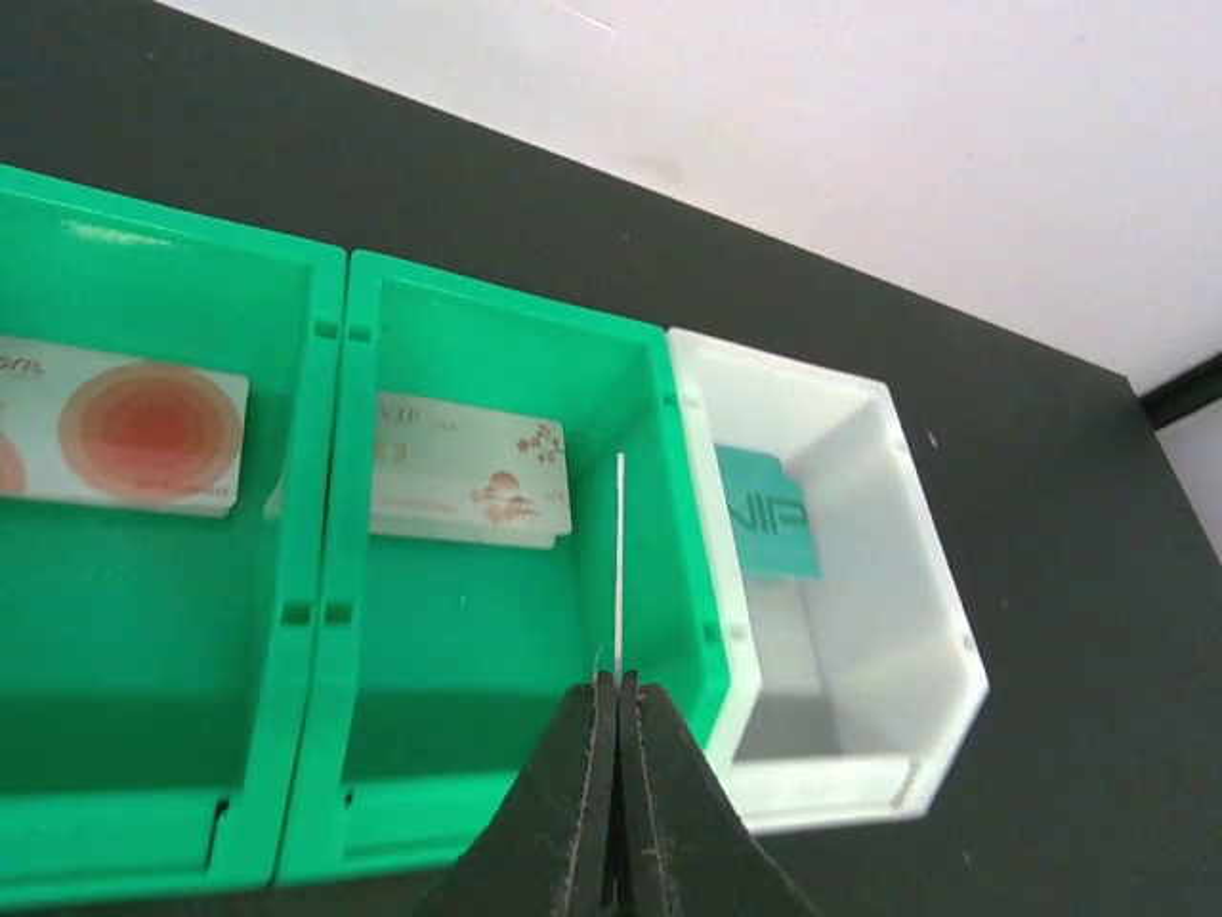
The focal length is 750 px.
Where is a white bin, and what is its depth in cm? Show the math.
Location: (946, 633)
Edge pixels: (814, 365), (858, 823)
Size in pixels = √((858 − 814)² + (823 − 365)²) = 460 px
Actual size ≈ 18.6 cm
Distance = focal length × actual size / size in pixels = 750 × 18.6 / 460 = 30.3 cm
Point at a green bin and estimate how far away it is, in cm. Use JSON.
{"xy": [346, 575], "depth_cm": 19.0}
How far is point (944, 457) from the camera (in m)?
0.480
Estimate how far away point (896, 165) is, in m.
0.491
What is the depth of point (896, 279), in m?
0.580
